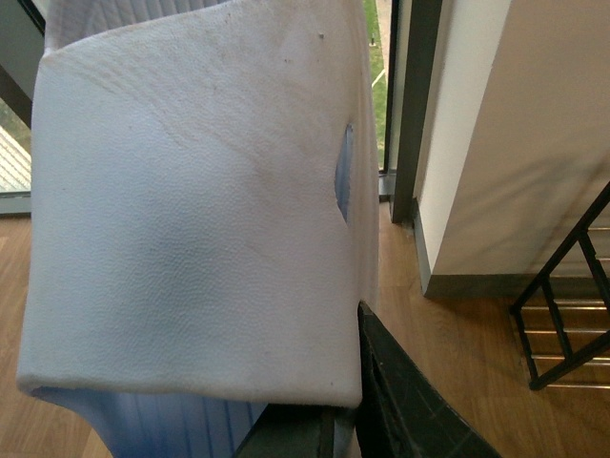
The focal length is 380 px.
> Need depth of the point at [205, 44] from the camera. [mm] Just the number.
67
> depth of the point at [108, 221]
[mm] Just the number.
64
> Compute the norm of the vector from the point at [299, 110] to the point at [108, 221]. [mm] Just the number.
39
> camera to the point at [506, 399] distance pls
[mm] Just the number.
680
> Is the point at [331, 296] or is the point at [543, 400] the farther one from the camera?
point at [543, 400]
> Camera distance of the point at [213, 157] in mm? Just the number.
64
> What's the distance between the point at [543, 400] and the point at [331, 296] in mm? Just the number.
789
> the depth at the point at [299, 110] in mm? Just the number.
72
